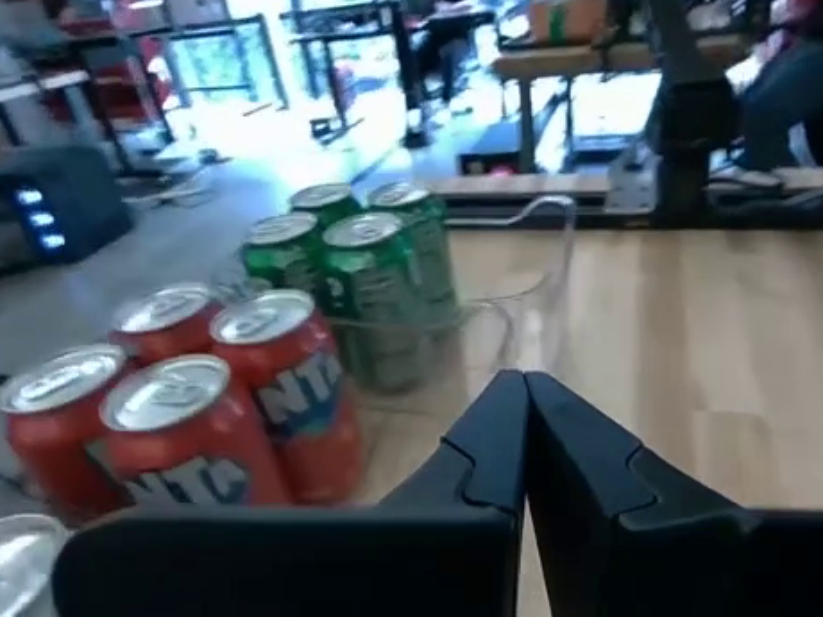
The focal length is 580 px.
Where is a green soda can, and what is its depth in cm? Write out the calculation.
Position in the image: (279, 253)
Endpoints: (242, 250), (321, 254)
Apparent size = √((321 - 242)² + (254 - 250)²) = 79 px
True size ≈ 5.5 cm
Depth = focal length · true size / apparent size = 580 · 5.5 / 79 = 40.4 cm
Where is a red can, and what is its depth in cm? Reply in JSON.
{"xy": [272, 333], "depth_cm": 30.3}
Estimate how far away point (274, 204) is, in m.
3.831
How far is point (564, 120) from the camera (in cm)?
289.4
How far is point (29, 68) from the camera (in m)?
3.518
